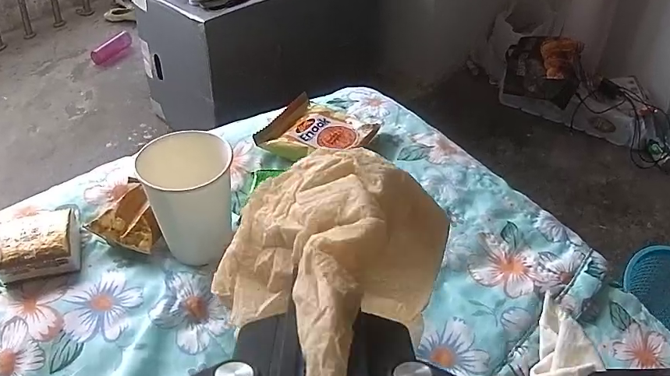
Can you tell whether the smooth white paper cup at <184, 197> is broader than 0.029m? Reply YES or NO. YES.
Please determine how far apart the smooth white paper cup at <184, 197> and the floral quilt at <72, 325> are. 13.3cm.
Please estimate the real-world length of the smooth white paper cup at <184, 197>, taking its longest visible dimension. 10.2cm.
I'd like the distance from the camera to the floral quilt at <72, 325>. 30.2cm.
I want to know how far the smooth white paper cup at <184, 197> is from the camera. 30.8cm.
